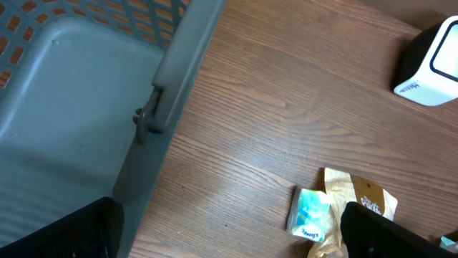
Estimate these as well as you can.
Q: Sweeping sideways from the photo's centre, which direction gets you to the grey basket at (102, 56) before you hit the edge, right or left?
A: Left
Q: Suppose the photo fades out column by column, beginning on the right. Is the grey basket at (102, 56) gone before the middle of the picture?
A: No
